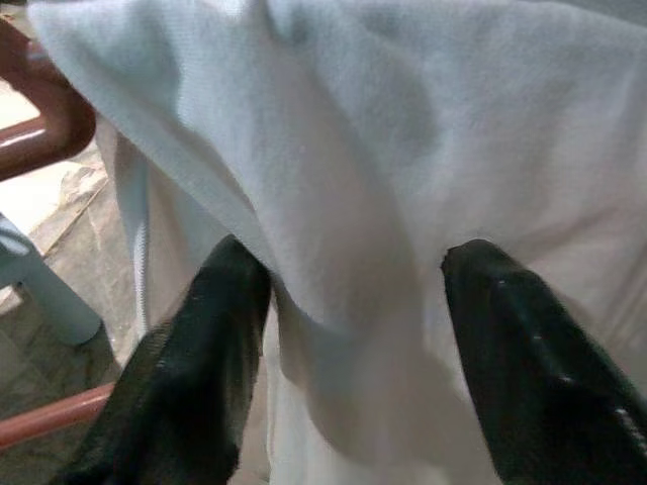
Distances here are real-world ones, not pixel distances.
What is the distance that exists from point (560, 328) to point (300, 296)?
0.04 meters

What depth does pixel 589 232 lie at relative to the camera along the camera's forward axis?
10.5cm

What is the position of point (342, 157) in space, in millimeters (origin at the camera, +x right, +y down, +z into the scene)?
(4, -15, 78)

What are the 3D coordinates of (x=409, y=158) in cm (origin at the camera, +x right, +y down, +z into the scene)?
(1.8, -1.7, 8.6)

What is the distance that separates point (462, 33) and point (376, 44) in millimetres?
16

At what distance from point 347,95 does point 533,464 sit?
68 mm

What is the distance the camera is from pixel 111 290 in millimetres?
948

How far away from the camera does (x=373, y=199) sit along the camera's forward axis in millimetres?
85

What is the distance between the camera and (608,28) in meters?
0.08

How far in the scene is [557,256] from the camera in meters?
0.11

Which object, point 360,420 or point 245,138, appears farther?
point 360,420

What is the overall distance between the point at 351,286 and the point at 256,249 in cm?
2.2

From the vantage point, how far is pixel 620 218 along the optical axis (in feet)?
0.34

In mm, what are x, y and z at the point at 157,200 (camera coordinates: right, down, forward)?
(-35, -8, 87)

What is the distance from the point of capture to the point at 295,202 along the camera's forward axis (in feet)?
0.24

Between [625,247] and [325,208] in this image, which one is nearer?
[325,208]

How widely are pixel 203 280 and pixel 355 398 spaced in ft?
0.17

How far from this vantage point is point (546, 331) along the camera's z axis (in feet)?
0.21

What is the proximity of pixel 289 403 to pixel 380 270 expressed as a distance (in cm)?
4.3

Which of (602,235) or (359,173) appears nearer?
(359,173)

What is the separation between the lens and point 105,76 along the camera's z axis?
61mm
